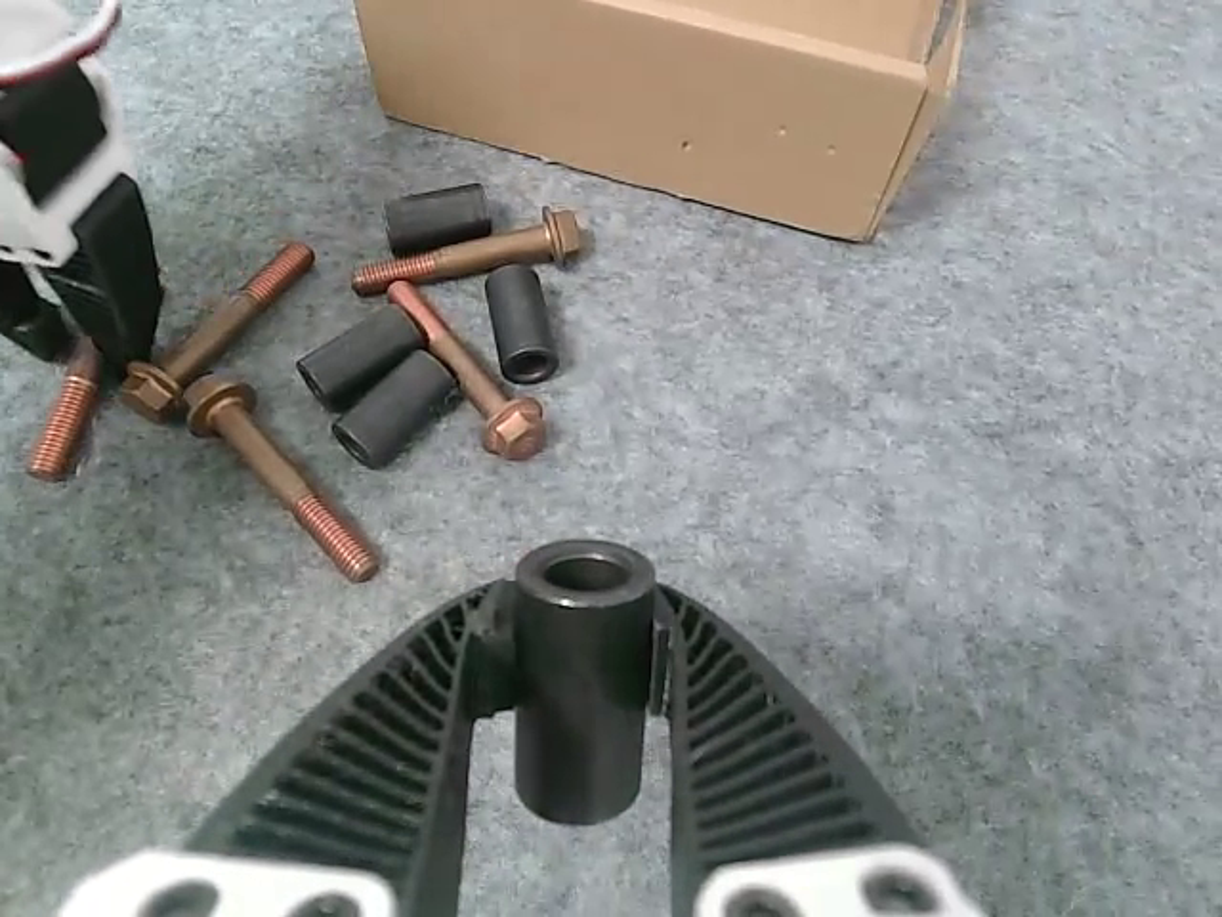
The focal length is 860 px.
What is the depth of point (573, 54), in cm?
26.2
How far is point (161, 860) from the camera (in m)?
0.07
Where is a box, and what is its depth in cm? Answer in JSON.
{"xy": [650, 86], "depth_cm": 26.5}
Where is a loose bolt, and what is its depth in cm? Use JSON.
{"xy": [289, 476], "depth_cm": 23.9}
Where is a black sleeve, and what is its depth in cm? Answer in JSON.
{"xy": [583, 715], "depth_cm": 12.1}
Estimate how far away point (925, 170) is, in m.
0.33
